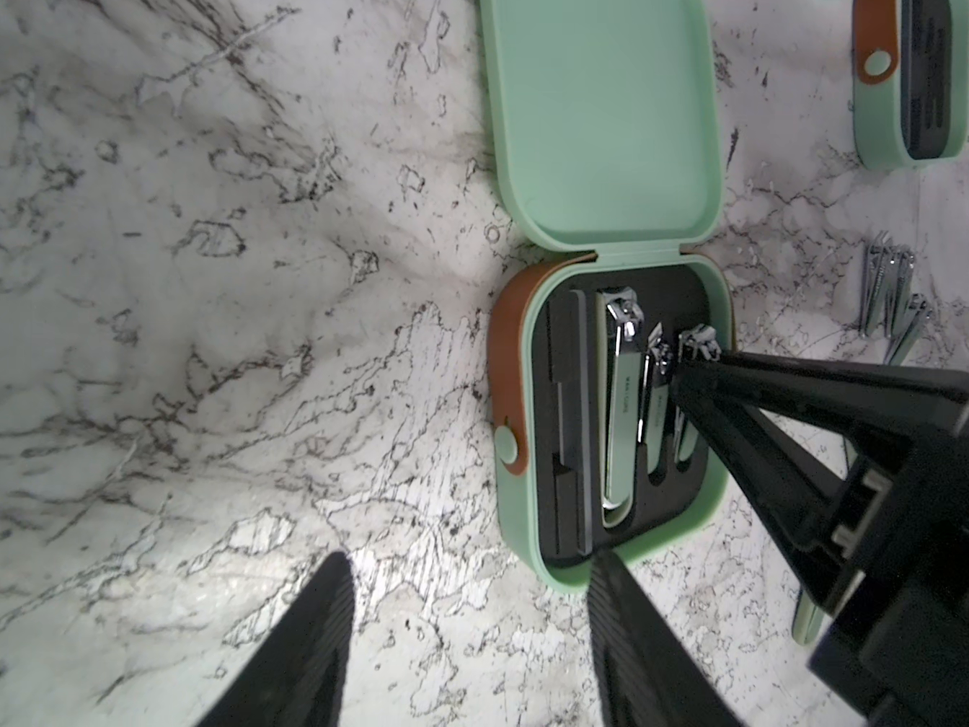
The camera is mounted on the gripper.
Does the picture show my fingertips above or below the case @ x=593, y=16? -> below
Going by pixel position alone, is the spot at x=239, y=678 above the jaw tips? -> no
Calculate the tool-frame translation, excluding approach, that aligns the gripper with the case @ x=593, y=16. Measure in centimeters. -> right: 4.9; up: 9.6
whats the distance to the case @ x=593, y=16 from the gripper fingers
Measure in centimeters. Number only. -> 17.5
